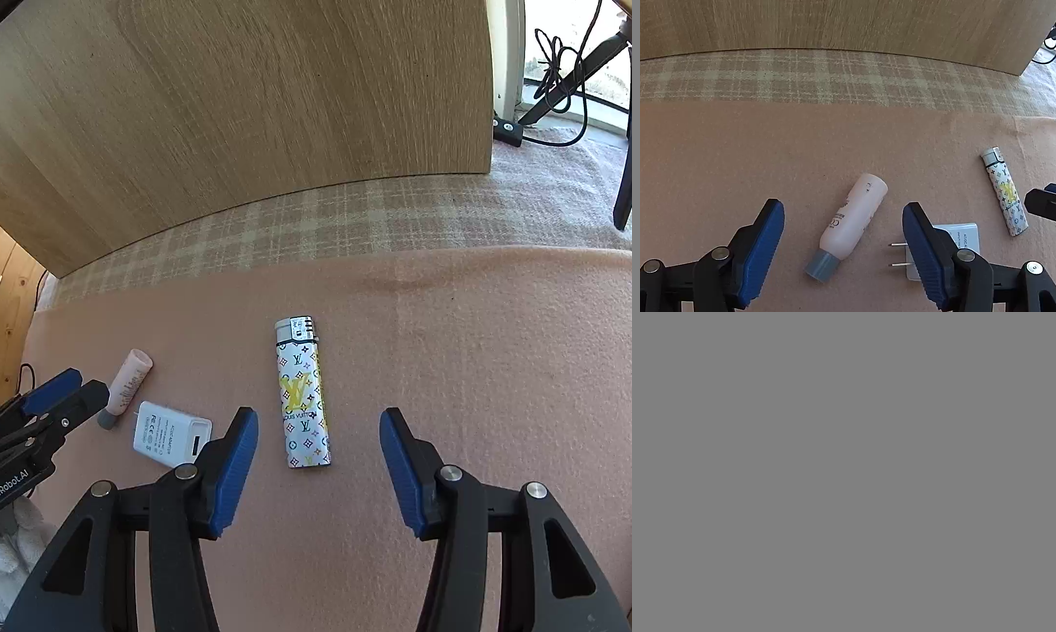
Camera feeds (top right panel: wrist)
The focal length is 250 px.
The width across the bottle seen at column 852, row 221 works out to 20 mm.
